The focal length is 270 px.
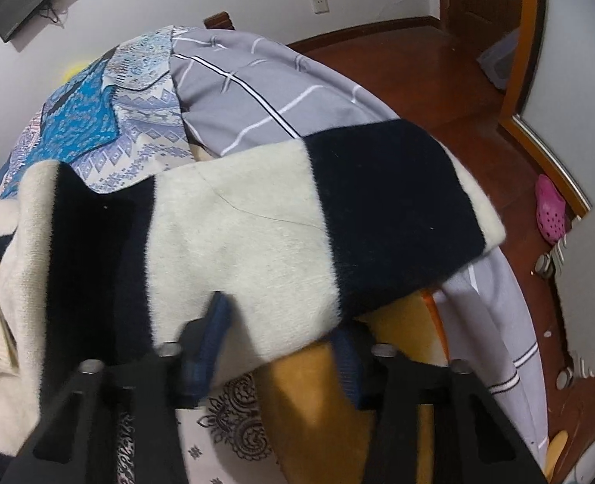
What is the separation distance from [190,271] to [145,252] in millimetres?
29

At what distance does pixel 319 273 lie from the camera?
116 millimetres

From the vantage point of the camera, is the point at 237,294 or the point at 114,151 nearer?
the point at 237,294

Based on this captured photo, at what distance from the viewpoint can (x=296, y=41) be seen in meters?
1.135

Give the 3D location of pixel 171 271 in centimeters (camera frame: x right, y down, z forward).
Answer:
(-6.1, 1.4, 11.8)

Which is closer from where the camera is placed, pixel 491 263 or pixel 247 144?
pixel 491 263

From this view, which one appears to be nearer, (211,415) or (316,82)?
(211,415)

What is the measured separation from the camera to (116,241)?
0.123m

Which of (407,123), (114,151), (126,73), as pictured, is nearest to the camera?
(407,123)

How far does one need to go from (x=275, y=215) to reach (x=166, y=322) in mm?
74

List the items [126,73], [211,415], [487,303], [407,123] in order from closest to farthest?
[211,415] → [487,303] → [407,123] → [126,73]

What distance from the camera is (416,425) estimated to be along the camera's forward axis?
4.9cm

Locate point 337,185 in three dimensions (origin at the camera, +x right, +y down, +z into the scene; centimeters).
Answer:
(2.1, -2.9, 13.8)

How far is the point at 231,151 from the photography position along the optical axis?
20.4 centimetres

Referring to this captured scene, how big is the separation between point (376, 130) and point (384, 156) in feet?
0.071

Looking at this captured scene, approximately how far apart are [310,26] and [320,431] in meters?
1.575

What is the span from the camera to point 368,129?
15.4 centimetres

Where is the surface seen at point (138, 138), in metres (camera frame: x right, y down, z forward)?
(-0.130, -0.086, 0.180)

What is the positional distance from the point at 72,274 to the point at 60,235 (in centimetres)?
2.0

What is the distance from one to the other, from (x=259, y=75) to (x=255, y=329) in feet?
0.718

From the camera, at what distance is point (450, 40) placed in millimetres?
1077

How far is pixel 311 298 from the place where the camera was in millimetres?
111

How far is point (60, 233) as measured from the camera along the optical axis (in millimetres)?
89
